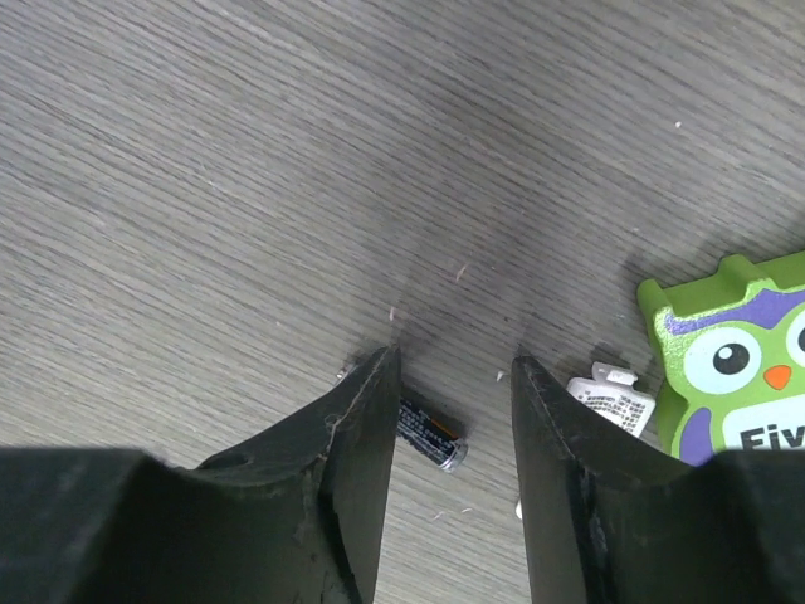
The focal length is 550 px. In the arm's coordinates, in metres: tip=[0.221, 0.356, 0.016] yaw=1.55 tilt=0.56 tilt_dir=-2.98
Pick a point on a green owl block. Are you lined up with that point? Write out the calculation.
Green owl block: at (762, 330)
Where the gripper would land: (455, 360)
Gap right in the image ≈ 0.073 m
Gap up in the image ≈ 0.021 m
Image right, in the arm's axes = (cos(yaw), sin(yaw)) = (cos(1.55), sin(1.55)) = (0.021, 1.000)
Image up, in the arm's axes = (-sin(yaw), cos(yaw)) = (-1.000, 0.021)
Move = gap right × image right + gap up × image up = 0.073 × (0.021, 1.000) + 0.021 × (-1.000, 0.021) = (-0.019, 0.073) m
New position = tip + move = (0.221, 0.356) + (-0.019, 0.073) = (0.202, 0.429) m
Distance to move = √((-0.019)² + 0.073²) = 0.075 m
Lined up (within 0.02 m)? 0.075 ≥ 0.02, so no
